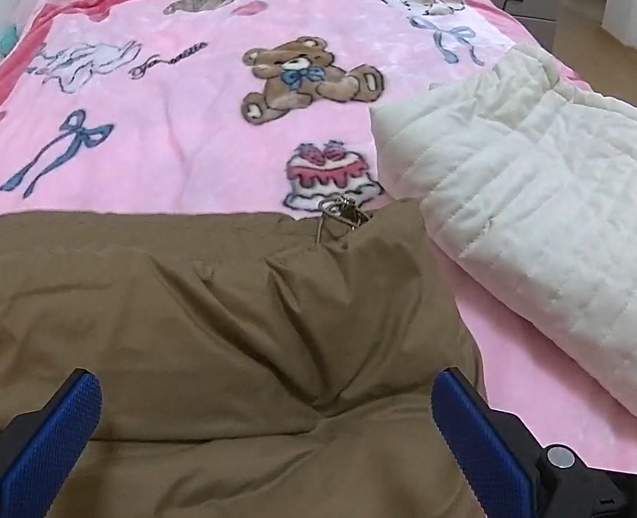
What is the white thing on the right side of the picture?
It is a white quilted piece of bedding, like a pillow or folded pad.
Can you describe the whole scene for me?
A brown, puffy fabric item with a metal zipper pull lies in front, between the two blue-padded gripper fingers. Behind it is a pink cover decorated with a teddy bear, bows and a cake, and a white quilted item rests on the right. A bit of floor shows in the top right corner.
camera to pixel column 476, row 320 distance pls
In cm, please. Just the number.
29.2
What's the range from the camera to the blanket located at column 202, row 117 (cm)? Just the number.
47.7
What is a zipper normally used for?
Fastening and opening fabric items
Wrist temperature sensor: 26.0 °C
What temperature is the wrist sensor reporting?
The wrist sensor is reporting 26.0 °C.
For this image, determine the depth of pixel column 569, row 369. In cm, please. Just the number.
26.0
